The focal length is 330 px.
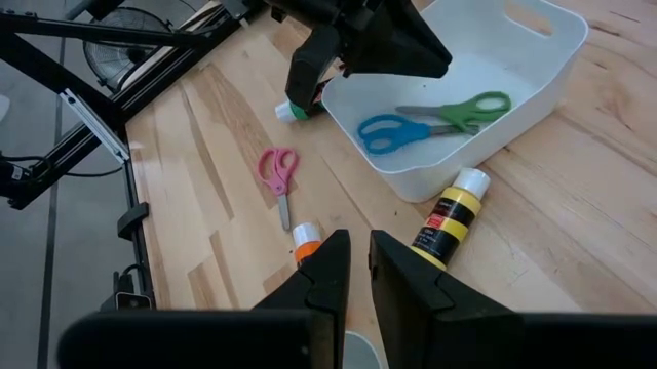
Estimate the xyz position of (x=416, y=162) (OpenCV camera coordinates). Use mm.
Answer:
(90, -25, 345)

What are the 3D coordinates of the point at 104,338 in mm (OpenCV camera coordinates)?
(-24, 16, 35)

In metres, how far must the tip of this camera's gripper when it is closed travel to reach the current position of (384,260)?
0.025

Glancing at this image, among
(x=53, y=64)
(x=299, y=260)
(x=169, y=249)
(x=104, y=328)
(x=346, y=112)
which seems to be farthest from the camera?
(x=53, y=64)

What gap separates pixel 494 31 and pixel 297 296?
374mm

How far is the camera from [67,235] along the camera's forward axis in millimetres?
2082

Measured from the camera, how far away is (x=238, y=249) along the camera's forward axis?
0.397 meters

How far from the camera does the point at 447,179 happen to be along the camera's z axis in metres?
0.304

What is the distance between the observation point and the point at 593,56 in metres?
0.319

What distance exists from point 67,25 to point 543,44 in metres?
0.650

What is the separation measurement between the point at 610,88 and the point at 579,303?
198mm

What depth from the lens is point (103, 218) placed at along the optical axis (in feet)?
6.571

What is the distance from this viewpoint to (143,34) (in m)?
0.573

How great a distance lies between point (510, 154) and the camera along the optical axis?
1.021 ft

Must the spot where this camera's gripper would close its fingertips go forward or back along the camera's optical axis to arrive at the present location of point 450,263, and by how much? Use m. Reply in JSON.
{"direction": "forward", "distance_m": 0.182}

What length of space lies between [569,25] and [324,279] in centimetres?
30.7

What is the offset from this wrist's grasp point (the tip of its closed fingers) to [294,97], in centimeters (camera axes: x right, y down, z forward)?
(-3.5, -8.2, 12.9)

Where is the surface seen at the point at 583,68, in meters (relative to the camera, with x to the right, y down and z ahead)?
(0.246, -0.115, 0.319)

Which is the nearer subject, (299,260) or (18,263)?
(299,260)

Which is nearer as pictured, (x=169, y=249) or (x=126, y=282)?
(x=126, y=282)

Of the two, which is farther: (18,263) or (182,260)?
(18,263)

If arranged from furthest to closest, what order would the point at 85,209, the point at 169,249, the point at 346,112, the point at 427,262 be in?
1. the point at 85,209
2. the point at 169,249
3. the point at 346,112
4. the point at 427,262

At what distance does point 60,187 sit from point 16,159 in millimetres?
2177

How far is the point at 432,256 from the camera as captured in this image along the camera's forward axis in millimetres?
269

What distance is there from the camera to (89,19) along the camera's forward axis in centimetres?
97.8

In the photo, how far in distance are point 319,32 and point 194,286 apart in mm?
327

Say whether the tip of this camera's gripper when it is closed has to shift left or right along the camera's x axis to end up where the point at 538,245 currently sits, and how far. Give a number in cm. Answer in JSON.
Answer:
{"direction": "right", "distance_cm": 16.0}
